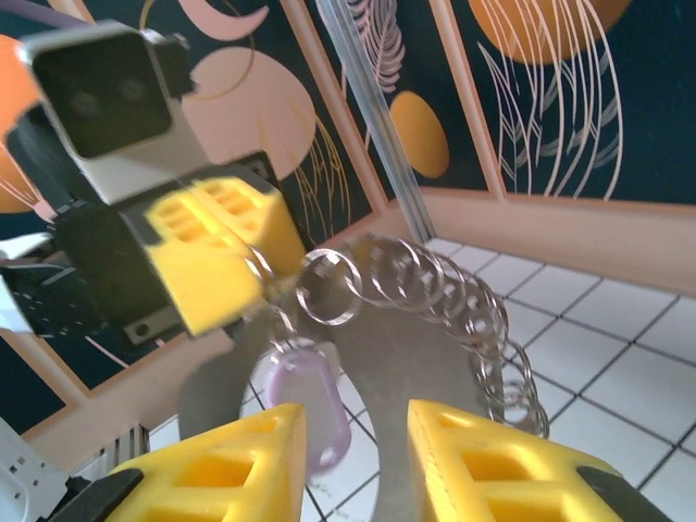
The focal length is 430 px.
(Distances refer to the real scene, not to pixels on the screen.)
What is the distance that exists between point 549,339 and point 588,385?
0.090 meters

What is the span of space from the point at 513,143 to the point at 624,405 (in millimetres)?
400

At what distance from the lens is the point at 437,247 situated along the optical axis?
928 millimetres

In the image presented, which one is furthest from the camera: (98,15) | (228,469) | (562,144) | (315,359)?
(98,15)

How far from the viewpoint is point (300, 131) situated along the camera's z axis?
0.855m

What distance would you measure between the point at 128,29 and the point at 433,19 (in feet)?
2.023

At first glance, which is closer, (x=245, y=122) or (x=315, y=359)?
(x=315, y=359)

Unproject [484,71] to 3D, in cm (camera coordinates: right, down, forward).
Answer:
(20.2, -28.7, 63.1)

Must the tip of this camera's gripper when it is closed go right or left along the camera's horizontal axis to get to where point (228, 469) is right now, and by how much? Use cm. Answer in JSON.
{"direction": "left", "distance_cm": 2.2}

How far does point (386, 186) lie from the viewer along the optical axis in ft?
3.157

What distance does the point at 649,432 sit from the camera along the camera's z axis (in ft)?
1.343

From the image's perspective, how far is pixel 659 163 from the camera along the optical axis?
0.494 m

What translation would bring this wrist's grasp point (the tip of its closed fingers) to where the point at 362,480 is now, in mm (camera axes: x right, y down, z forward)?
(16, 217, 408)

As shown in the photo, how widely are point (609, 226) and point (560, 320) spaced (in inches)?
5.87

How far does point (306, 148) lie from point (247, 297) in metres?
0.774

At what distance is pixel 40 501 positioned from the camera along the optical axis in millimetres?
447

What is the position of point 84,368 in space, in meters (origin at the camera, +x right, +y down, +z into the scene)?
(-0.471, 0.183, 0.761)

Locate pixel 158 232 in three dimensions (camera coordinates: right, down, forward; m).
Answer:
(-0.064, -0.011, 0.145)

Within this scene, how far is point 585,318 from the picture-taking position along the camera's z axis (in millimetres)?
570

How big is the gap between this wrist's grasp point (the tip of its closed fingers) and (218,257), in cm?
6.7

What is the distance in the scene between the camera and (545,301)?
630mm

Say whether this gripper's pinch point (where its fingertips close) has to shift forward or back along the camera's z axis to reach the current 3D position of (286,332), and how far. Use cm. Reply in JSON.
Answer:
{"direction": "forward", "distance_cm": 4.0}

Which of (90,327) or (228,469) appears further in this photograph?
(90,327)

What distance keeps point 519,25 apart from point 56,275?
58.1 cm

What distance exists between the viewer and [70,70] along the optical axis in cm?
15.2

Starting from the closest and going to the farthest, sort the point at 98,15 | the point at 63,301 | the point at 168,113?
the point at 168,113
the point at 63,301
the point at 98,15
